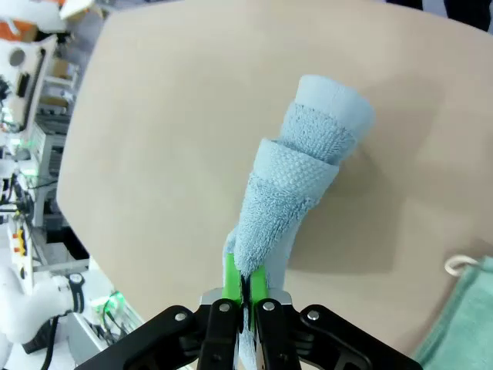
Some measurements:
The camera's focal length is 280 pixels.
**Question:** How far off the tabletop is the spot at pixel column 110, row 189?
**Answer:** 0 mm.

